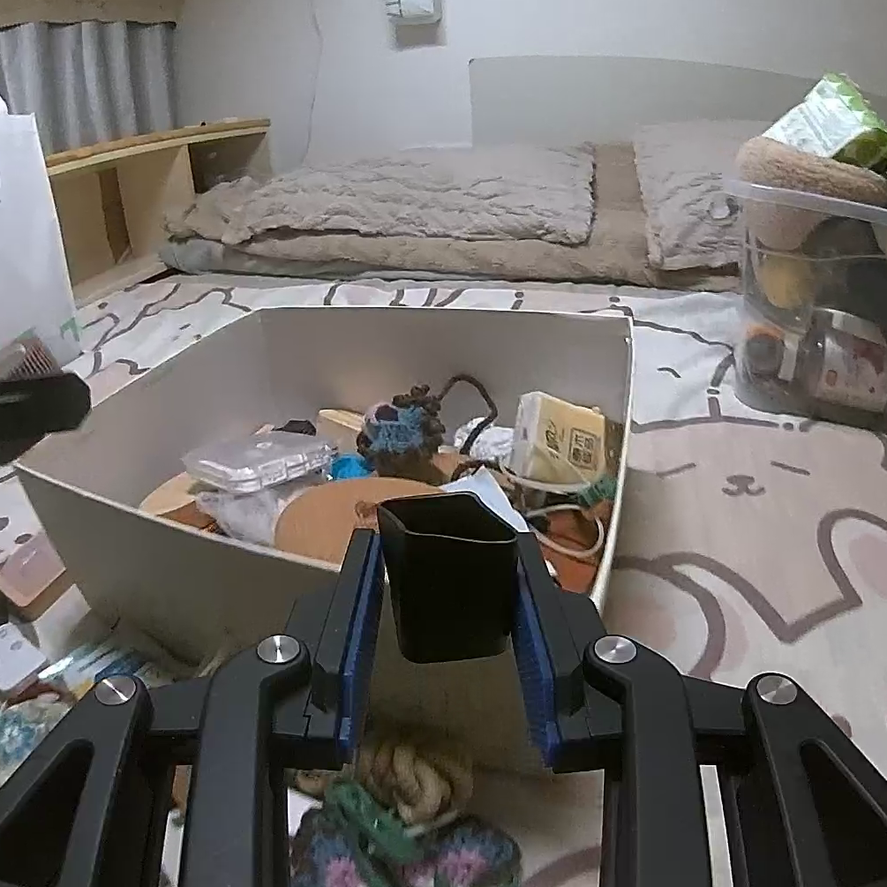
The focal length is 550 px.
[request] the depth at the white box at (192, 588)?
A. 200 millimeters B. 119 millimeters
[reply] A.
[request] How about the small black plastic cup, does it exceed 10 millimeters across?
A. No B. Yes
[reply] B.
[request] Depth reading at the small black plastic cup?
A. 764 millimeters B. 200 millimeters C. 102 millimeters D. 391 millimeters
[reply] C.
